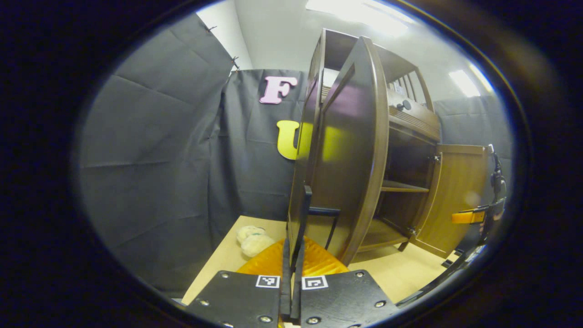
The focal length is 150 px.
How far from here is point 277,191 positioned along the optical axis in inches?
29.11
